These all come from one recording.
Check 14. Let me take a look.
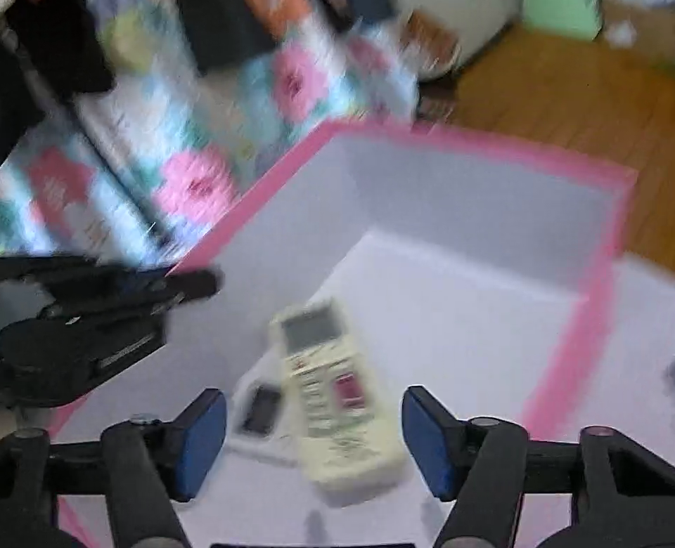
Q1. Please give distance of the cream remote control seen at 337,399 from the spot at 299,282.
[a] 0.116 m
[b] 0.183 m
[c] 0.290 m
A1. a

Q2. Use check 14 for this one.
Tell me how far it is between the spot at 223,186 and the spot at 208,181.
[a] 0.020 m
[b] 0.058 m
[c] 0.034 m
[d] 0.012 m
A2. c

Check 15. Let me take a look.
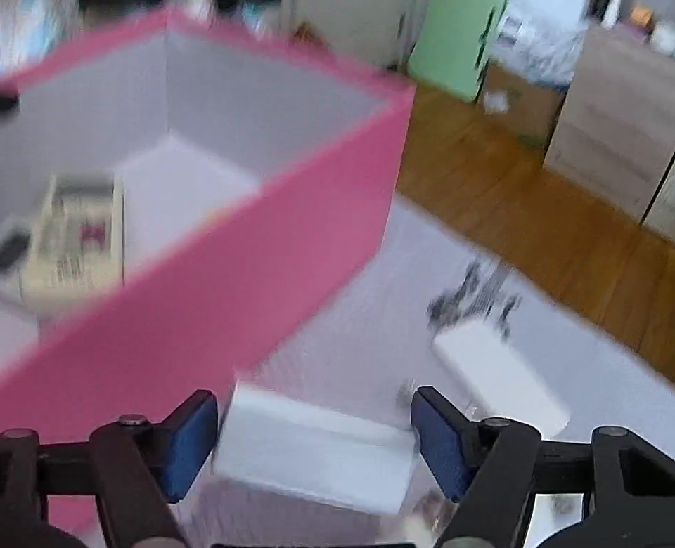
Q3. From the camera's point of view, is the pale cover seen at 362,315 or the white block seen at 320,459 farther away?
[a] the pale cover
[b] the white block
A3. a

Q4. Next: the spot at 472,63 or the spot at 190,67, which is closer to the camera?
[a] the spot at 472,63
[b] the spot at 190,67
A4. b

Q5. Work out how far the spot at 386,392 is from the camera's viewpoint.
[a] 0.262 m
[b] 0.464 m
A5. a

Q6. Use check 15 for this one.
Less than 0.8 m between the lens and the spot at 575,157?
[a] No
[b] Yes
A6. a

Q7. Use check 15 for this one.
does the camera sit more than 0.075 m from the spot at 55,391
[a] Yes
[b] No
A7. a

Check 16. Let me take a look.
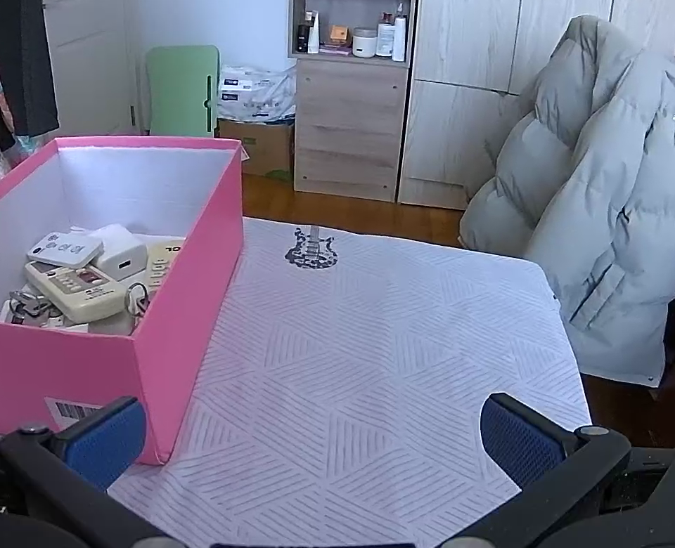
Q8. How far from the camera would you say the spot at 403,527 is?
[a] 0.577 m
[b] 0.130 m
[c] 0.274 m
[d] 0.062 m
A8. c

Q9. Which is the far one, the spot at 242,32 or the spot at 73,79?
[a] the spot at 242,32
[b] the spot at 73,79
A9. a

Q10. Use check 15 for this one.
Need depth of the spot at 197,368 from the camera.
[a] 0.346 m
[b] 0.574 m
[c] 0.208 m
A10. c

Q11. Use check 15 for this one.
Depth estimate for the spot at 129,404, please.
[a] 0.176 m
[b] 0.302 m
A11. a

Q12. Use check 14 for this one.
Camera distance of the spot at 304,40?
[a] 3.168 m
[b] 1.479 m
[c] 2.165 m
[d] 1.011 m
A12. d

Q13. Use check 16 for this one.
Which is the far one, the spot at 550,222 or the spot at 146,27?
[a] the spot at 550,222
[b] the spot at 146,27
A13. b

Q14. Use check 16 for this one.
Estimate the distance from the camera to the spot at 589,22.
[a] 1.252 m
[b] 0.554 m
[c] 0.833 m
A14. c

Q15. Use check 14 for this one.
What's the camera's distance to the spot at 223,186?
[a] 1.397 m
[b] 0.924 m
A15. b

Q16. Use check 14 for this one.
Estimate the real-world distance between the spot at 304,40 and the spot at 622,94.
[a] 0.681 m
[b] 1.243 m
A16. b

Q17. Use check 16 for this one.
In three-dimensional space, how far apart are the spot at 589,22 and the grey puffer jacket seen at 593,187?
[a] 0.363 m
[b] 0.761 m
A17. a

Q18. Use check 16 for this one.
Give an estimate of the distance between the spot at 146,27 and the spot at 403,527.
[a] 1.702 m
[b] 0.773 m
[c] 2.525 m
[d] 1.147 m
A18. c

